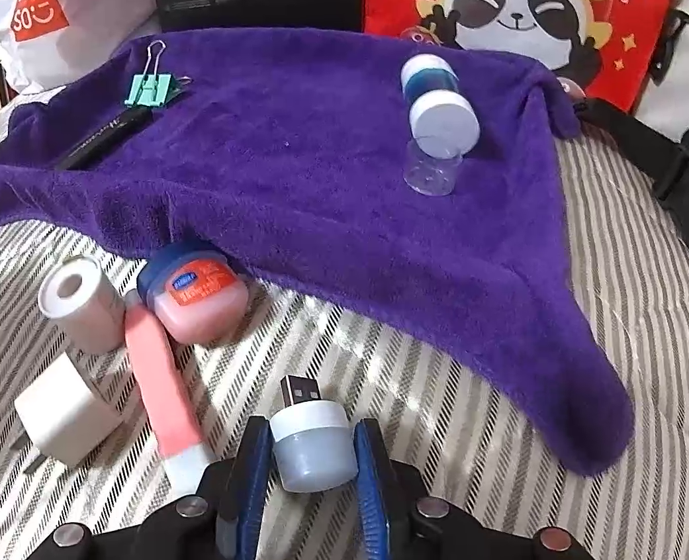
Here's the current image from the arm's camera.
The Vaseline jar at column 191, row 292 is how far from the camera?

About 135mm

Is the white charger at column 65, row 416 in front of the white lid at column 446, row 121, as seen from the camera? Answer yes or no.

Yes

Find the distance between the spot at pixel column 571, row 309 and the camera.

About 113mm

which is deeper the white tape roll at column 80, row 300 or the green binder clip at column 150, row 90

The green binder clip

